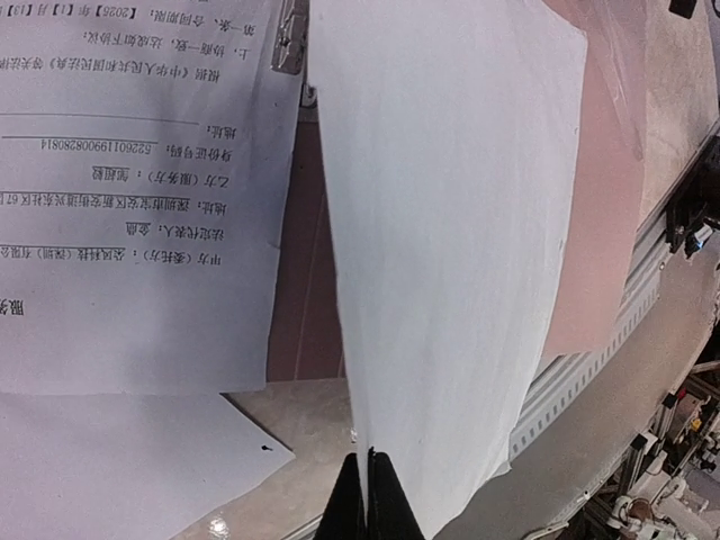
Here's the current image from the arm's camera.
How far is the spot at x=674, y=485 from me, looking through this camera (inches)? ~25.9 inches
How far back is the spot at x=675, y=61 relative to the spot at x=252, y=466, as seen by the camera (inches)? ~2.6 inches
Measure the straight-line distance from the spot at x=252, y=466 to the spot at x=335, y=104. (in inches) ~7.6 inches
